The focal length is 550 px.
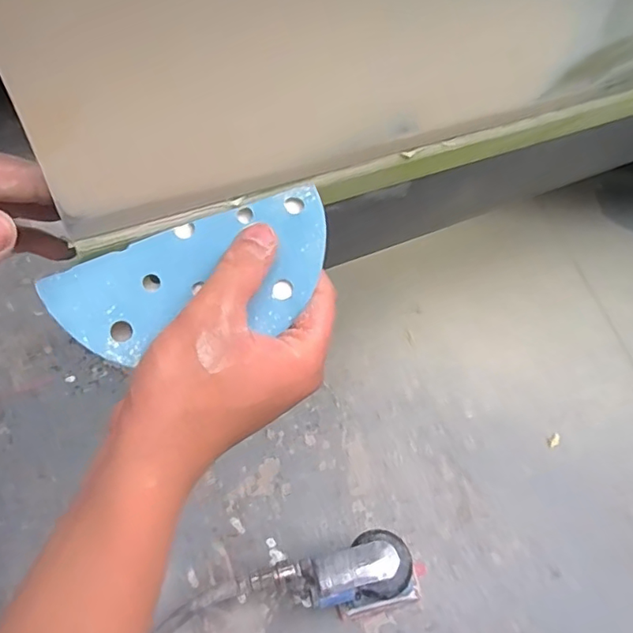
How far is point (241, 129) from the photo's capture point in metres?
0.268

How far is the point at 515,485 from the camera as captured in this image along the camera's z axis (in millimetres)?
707

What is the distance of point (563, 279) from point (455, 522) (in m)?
0.427

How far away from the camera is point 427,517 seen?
0.683m

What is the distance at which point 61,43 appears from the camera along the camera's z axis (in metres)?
0.215

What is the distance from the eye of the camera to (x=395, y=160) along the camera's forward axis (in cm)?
33.1

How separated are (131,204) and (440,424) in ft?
1.958

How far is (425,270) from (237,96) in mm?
645

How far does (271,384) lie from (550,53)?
0.250 meters

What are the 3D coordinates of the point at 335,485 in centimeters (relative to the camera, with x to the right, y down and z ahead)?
(2.5, 21.7, 70.6)

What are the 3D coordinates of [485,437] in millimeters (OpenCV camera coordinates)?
(230, 164, 748)

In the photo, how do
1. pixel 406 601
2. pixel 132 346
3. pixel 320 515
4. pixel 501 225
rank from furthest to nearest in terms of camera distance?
1. pixel 501 225
2. pixel 320 515
3. pixel 406 601
4. pixel 132 346

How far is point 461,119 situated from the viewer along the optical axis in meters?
0.326

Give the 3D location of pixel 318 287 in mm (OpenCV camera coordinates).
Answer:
(1, -15, 295)

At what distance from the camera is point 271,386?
25.9cm

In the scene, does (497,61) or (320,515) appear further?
(320,515)

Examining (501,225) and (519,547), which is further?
(501,225)

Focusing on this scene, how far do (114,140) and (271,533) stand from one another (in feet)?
1.803

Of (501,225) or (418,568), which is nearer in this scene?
(418,568)

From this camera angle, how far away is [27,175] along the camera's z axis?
9.26 inches

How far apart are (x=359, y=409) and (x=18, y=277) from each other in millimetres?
581

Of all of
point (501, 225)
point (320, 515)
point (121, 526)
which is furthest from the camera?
point (501, 225)

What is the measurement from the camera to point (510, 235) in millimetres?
891
